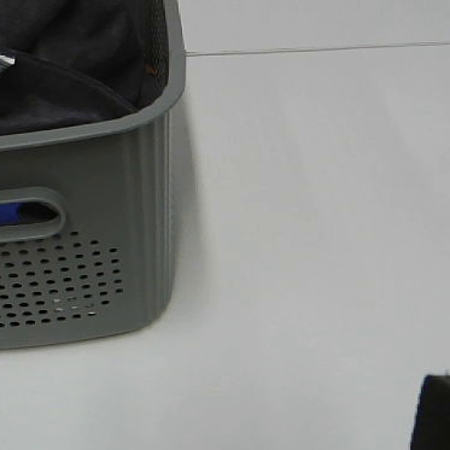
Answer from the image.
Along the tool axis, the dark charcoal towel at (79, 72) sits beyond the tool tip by 43 centimeters.
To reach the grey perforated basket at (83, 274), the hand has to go left.
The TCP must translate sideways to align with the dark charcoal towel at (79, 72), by 8 centimeters left.
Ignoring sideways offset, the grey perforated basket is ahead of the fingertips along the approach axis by 24 centimeters.
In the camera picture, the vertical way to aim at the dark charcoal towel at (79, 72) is up.
